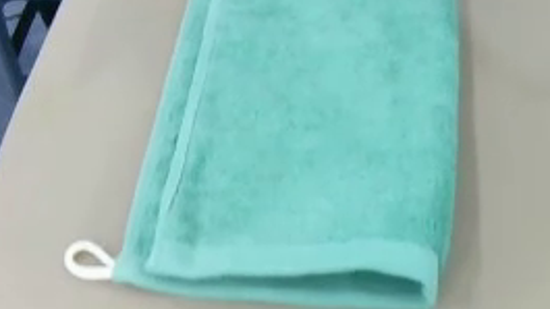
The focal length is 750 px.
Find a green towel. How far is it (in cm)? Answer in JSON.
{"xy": [297, 177], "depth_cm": 40.6}
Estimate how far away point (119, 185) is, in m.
0.412
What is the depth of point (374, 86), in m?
0.434
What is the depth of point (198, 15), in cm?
46.7
